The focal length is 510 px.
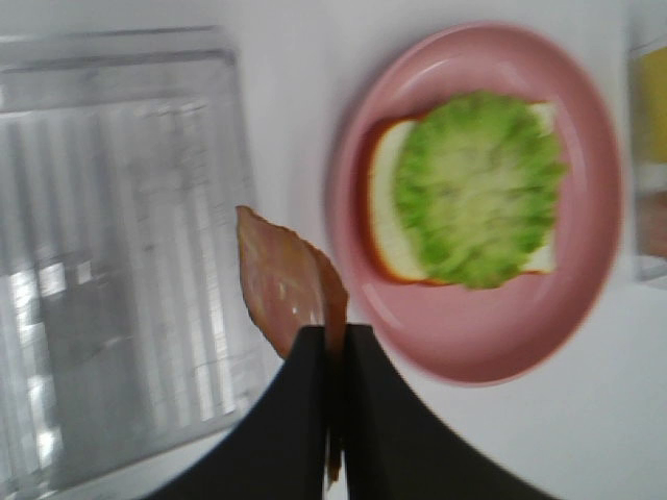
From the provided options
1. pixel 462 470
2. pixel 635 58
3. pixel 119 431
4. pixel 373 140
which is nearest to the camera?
pixel 462 470

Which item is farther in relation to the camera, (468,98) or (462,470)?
(468,98)

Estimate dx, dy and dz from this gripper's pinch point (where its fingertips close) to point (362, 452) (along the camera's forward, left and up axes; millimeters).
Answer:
(-44, -5, -2)

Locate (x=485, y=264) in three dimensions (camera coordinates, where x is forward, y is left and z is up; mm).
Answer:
(308, -92, -22)

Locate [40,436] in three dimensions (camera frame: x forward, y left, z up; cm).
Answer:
(23.8, 13.4, -9.6)

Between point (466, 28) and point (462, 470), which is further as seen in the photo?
point (466, 28)

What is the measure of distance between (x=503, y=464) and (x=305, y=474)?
1.091ft

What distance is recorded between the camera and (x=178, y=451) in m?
0.263

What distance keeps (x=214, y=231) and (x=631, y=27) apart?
1.144ft

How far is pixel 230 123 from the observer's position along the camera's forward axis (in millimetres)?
275

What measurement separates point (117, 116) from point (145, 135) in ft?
0.051

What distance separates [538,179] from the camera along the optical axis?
0.317 m

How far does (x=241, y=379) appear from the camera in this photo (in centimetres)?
27.6

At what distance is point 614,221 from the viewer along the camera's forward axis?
34.5cm

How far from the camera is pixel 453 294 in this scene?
325 mm

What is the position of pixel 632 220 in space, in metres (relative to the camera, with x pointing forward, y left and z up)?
(0.395, -0.228, 0.005)

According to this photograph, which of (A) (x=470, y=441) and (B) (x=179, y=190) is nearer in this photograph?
(B) (x=179, y=190)

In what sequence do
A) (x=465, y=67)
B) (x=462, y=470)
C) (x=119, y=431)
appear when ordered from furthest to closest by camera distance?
(x=465, y=67) → (x=119, y=431) → (x=462, y=470)

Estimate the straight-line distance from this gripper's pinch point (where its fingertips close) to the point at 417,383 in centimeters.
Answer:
21.7

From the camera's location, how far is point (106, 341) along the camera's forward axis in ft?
0.820

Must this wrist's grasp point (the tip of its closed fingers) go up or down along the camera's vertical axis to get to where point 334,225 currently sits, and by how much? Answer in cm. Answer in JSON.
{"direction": "up", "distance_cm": 3.3}

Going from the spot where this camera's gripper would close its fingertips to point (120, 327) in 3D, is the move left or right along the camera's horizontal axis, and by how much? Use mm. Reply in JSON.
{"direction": "left", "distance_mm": 103}

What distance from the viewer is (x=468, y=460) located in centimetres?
6.7

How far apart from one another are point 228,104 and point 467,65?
150 millimetres

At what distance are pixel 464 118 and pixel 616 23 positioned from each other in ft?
0.605

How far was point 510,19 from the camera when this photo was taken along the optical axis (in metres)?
0.348

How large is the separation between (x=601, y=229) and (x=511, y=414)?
0.139 metres
